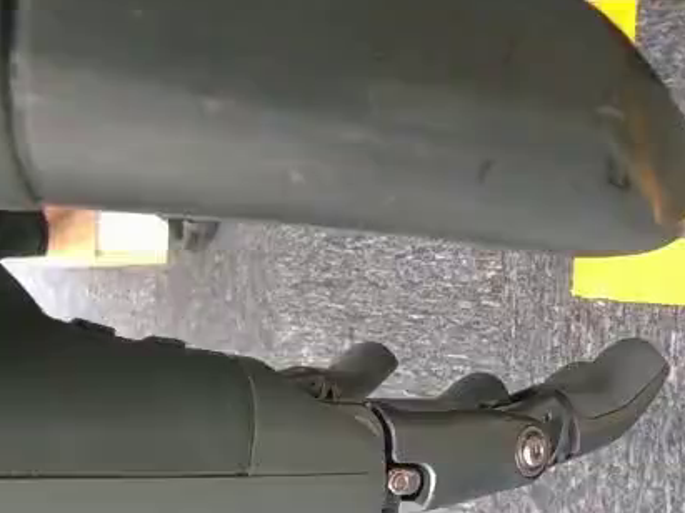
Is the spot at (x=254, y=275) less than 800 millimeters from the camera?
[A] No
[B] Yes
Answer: [A] No
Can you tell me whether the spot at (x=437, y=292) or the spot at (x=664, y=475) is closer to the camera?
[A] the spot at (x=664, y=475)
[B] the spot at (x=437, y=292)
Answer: [A] the spot at (x=664, y=475)
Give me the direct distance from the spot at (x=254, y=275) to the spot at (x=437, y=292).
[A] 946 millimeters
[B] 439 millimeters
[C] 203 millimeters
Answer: [B] 439 millimeters
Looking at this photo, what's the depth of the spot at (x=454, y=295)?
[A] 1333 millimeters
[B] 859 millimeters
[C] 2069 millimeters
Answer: [B] 859 millimeters
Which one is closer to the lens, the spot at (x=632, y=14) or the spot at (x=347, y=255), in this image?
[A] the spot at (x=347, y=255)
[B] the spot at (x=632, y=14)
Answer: [B] the spot at (x=632, y=14)
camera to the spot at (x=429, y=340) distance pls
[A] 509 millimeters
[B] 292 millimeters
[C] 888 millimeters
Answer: [C] 888 millimeters
